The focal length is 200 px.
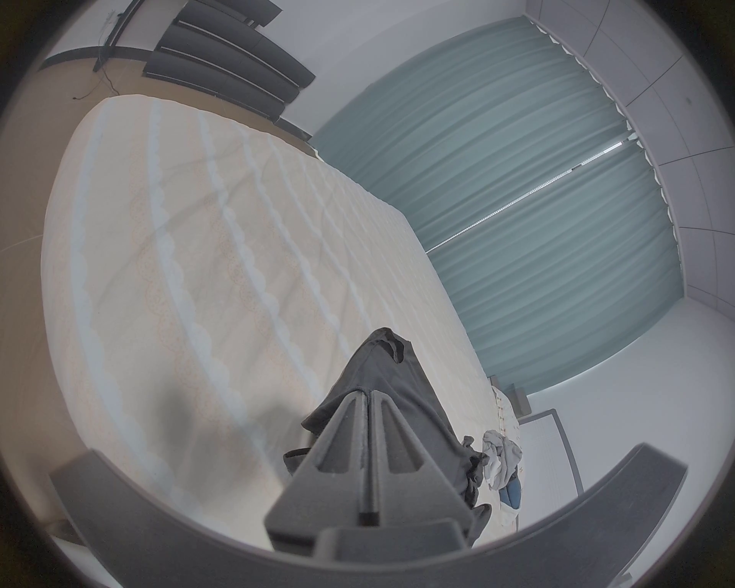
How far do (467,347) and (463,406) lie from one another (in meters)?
0.598

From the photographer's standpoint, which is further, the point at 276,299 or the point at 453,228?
the point at 453,228

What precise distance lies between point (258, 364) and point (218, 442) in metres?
0.071

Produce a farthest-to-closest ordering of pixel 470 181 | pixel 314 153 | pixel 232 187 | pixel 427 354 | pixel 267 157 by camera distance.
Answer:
pixel 314 153
pixel 470 181
pixel 427 354
pixel 267 157
pixel 232 187

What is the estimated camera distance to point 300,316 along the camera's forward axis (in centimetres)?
21.3

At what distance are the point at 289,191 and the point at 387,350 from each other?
0.309 m

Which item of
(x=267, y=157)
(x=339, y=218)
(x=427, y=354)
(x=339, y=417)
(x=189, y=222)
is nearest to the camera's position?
(x=339, y=417)

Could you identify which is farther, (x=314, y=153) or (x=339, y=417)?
(x=314, y=153)

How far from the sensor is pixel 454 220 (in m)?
1.424

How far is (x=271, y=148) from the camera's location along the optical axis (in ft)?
0.993

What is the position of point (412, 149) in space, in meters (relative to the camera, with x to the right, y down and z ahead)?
(0.385, -1.204, 1.408)

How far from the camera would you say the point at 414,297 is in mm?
587

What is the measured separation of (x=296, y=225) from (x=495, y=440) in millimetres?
941

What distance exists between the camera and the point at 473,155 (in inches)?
48.50

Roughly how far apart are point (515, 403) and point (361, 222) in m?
2.015

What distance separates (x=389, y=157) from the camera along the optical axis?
1.498 m

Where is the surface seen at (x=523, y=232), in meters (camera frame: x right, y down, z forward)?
(1.199, -0.467, 1.230)

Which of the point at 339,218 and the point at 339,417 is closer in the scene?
the point at 339,417

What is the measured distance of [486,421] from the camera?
724mm

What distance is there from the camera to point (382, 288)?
419 millimetres

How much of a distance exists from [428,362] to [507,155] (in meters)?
1.680

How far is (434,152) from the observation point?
4.418 feet

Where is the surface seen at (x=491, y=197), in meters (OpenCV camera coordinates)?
(0.959, -0.735, 1.264)
